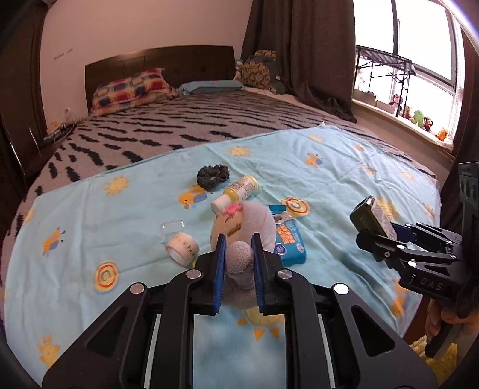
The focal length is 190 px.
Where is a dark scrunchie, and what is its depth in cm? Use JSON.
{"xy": [213, 176], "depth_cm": 32.0}
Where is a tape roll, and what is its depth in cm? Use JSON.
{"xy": [181, 248], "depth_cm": 18.3}
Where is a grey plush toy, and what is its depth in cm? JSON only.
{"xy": [242, 230], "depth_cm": 13.3}
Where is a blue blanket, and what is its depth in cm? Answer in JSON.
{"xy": [344, 168], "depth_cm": 38.1}
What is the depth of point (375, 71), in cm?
105.7
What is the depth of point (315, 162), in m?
0.40
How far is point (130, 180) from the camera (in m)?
0.33
